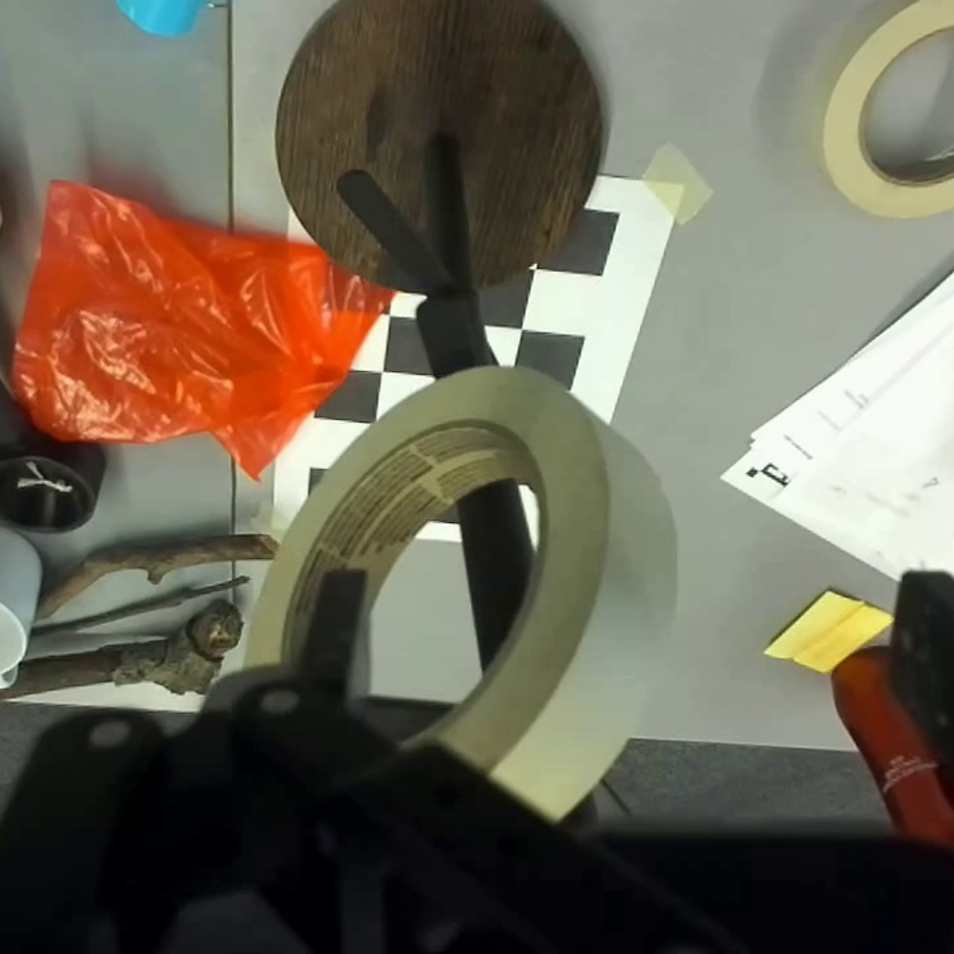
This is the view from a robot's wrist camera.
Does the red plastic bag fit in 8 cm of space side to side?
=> No.
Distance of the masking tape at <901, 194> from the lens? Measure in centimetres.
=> It's roughly 52.2 cm from the lens.
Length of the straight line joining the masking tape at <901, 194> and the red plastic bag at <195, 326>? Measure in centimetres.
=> Approximately 39.4 cm.
